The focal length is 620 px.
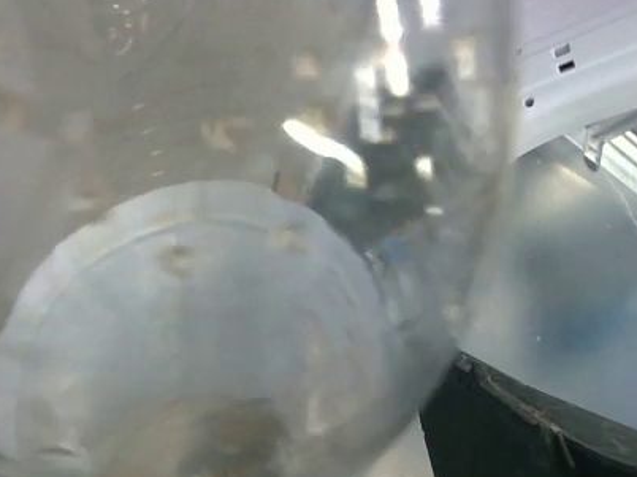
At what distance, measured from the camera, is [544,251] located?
655 mm

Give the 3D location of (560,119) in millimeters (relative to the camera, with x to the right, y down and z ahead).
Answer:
(141, -70, 389)

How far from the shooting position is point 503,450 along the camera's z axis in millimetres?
102

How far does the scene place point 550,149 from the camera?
72.2cm

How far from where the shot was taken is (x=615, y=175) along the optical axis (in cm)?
77.2

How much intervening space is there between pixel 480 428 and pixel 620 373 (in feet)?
2.015

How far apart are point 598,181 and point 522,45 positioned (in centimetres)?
38.6

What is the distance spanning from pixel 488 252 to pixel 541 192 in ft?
0.421

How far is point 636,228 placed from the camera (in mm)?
754

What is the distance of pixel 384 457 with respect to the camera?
468 mm

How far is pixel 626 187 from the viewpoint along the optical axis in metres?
0.774

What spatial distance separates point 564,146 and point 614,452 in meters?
0.712

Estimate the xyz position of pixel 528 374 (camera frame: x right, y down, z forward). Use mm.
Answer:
(189, 124, 582)

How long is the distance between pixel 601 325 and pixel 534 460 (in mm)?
627

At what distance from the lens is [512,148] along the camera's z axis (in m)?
0.413

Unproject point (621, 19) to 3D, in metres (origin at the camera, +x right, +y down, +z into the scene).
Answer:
(0.170, -0.123, 0.379)

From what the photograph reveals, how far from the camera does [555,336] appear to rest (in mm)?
619
